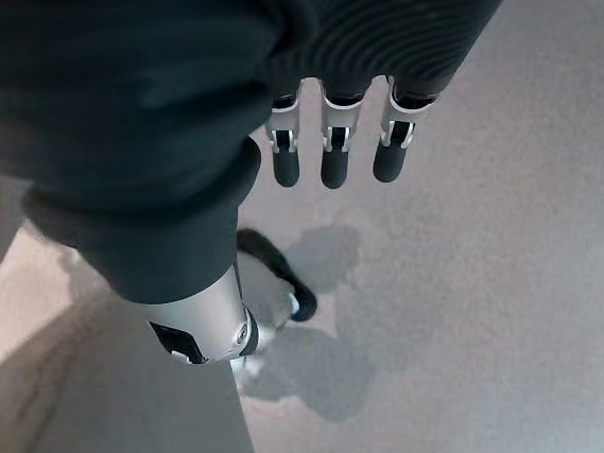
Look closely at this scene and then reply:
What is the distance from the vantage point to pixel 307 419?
0.53 metres

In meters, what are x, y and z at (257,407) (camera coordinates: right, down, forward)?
(-0.075, 0.305, 0.542)

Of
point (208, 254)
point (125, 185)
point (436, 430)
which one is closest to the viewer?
point (125, 185)

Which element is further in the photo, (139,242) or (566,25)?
(566,25)

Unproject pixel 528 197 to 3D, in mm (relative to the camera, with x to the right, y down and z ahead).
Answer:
(358, -44, 542)

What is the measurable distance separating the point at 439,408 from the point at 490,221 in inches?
12.19

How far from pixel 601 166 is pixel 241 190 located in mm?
673

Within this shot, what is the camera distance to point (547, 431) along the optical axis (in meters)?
0.50

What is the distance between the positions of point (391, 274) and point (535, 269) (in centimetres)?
22.1

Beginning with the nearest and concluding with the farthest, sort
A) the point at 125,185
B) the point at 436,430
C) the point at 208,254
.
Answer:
the point at 125,185, the point at 208,254, the point at 436,430

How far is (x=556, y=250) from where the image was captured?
0.53m

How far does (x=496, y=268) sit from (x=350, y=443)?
36.5cm

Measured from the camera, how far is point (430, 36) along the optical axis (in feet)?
0.26

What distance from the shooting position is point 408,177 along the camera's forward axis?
0.56m

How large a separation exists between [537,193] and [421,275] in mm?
221

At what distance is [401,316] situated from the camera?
53.7 cm

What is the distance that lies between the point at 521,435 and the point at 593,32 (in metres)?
0.65

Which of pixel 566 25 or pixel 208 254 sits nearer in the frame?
pixel 208 254

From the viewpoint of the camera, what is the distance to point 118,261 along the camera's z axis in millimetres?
80

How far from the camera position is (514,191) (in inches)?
21.47

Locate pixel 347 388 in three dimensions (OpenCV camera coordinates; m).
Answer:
(0.075, 0.266, 0.531)

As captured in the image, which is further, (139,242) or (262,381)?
(262,381)

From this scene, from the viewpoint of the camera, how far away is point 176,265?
0.09 metres
